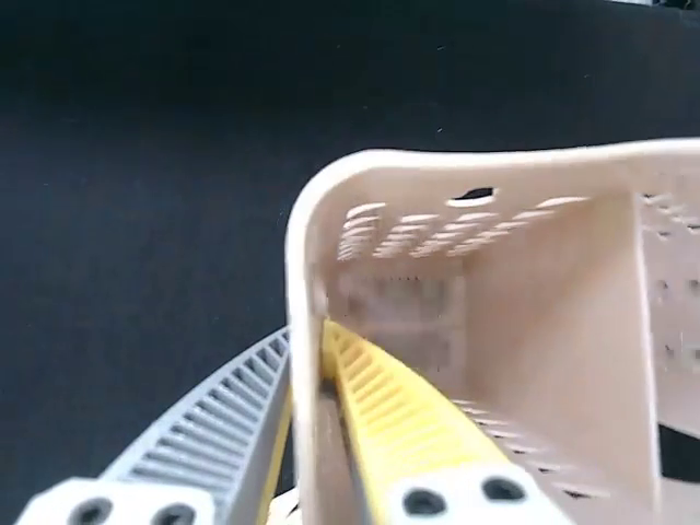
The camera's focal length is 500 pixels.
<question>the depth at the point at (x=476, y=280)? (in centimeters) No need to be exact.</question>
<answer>It's about 24 cm away.</answer>
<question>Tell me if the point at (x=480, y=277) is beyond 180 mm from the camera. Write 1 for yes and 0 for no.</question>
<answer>1</answer>
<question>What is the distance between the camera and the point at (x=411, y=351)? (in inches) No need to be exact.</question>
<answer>The depth is 10 in.</answer>
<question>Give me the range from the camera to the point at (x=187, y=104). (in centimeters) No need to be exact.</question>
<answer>The depth is 26 cm.</answer>
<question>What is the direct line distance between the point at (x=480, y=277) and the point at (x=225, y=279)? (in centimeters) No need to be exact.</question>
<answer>roughly 12 cm</answer>
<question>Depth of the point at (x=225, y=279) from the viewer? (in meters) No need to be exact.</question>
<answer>It's 0.24 m away.</answer>
